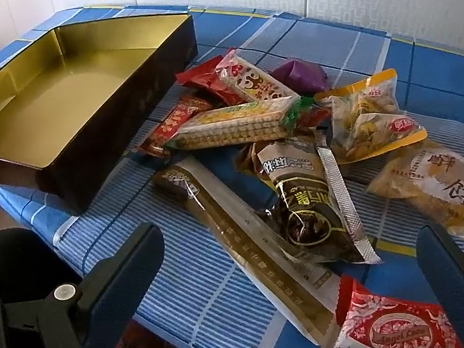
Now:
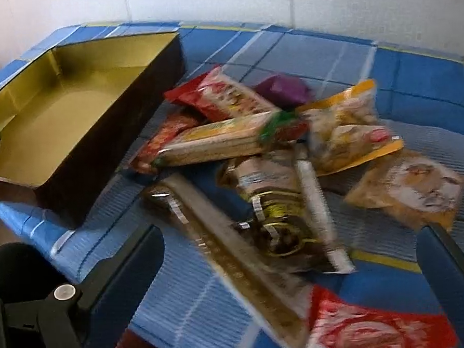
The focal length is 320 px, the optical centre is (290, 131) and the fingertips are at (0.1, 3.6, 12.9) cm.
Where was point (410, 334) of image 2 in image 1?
[440, 326]
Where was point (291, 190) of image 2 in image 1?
[316, 177]
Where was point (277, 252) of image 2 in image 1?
[303, 241]
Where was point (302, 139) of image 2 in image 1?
[323, 126]
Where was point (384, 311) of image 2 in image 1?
[414, 302]
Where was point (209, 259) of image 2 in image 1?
[229, 249]
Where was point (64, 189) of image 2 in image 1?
[67, 173]
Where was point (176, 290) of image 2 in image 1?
[193, 281]
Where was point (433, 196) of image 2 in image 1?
[457, 187]
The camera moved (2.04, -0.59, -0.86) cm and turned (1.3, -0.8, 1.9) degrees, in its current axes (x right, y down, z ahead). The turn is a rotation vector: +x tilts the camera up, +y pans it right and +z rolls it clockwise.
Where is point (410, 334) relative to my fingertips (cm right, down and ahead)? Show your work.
In image 1: (440, 326)
Lens distortion: too large to triangulate
Estimated depth ~ 13.9 cm
Right of the camera ~ 6.5 cm
Down from the camera ~ 11.0 cm
Offset = (right, down, depth) - fingertips = (6.5, 11.0, 13.9) - (0.1, 3.6, 12.9) = (6.4, 7.4, 1.0) cm
Between the fingers? no
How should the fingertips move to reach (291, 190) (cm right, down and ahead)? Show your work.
In image 1: (316, 177)
Lens distortion: small
With the camera's turn undone = (316, 177) rotated by (-1.3, 0.8, -1.9) degrees = (322, 184)
Shift in x = 322 - 291 = 31 px
Pixels from centre = 322 - 290 = 32 px
Depth = (focal length * move right - pixels from centre * move ahead) / shift = (320 * 2.04 - 32 * (-0.86)) / 31 = (652.8 - (-27.52)) / 31 = 680.32 / 31 = 21.9 cm
Right of the camera = (x - centre x) * depth / focal length = (291 - 290) * 21.9 / 320 = 0.1 cm
Down from the camera = (y - centre y) * depth / focal length = (190 - 131) * 21.9 / 320 = 4.0 cm
Offset = (right, down, depth) - fingertips = (0.1, 4.0, 21.9) - (0.1, 3.6, 12.9) = (0.0, 0.4, 9.0) cm
Between the fingers? no
